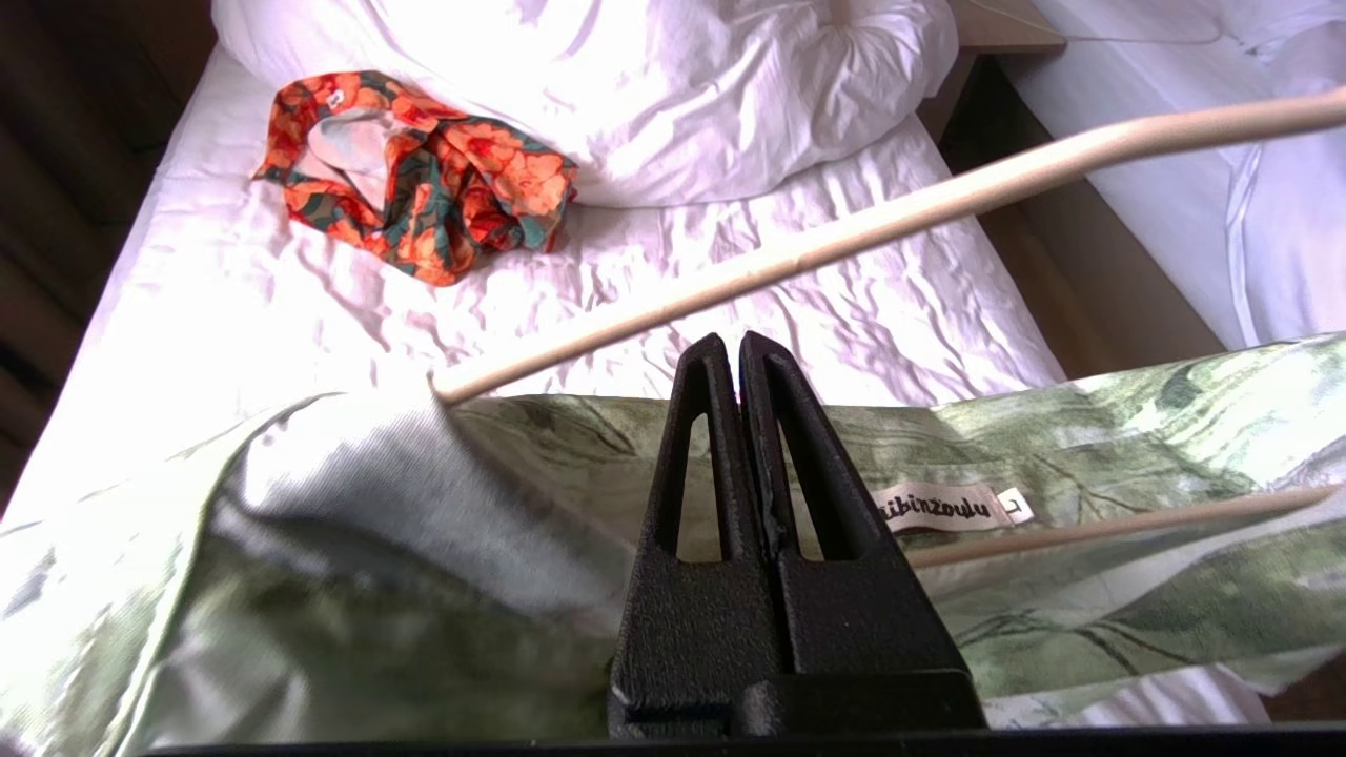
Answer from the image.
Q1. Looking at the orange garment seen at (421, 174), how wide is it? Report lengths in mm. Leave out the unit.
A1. 223

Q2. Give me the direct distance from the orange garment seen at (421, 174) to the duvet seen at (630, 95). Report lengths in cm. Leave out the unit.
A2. 28.1

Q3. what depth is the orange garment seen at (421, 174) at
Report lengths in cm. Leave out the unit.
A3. 82.6

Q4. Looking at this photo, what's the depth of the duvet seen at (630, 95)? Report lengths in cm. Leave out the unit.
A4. 85.9

